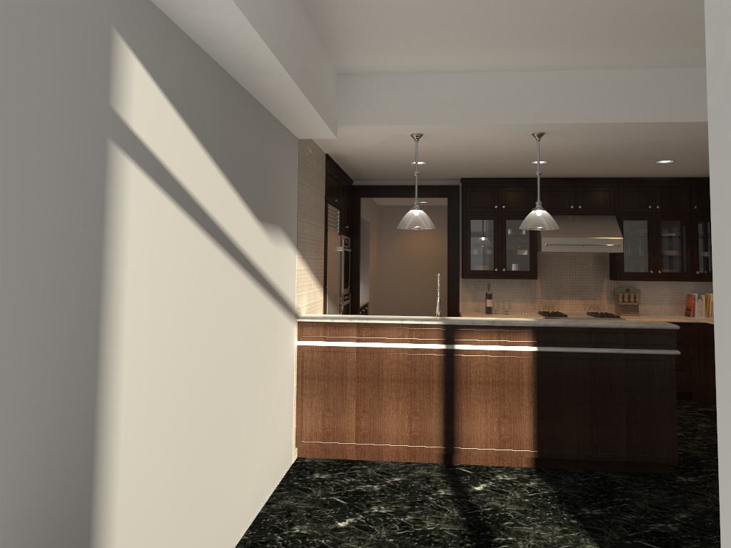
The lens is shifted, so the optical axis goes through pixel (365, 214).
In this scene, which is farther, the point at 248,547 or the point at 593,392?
the point at 593,392

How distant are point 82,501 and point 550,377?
3616mm

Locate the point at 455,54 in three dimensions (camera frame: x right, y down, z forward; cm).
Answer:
(64, -113, 445)

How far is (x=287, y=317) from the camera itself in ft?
15.0

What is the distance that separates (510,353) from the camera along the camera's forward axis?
4.75 meters

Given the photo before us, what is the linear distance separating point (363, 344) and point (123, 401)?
112 inches

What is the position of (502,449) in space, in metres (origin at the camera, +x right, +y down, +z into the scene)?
(1.02, 1.75, 4.71)

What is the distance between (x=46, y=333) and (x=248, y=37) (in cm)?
152

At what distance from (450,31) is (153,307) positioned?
102 inches

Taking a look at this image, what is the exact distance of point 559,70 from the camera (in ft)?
15.7

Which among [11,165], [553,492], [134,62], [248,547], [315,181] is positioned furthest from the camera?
[315,181]

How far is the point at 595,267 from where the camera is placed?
7.93 metres

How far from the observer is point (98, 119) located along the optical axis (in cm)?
198

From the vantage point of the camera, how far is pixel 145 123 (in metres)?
2.30

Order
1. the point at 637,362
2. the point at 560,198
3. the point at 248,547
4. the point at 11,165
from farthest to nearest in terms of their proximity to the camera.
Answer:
1. the point at 560,198
2. the point at 637,362
3. the point at 248,547
4. the point at 11,165

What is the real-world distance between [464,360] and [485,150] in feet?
6.87

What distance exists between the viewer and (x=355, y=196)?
830cm

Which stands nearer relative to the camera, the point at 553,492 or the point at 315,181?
the point at 553,492

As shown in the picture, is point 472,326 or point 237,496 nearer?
point 237,496

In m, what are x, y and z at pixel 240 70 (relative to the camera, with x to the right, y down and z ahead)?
(-0.64, -0.73, 3.20)

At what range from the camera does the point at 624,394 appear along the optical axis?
465cm

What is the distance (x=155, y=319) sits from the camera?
93.9 inches

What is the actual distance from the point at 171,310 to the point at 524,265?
5.87 m
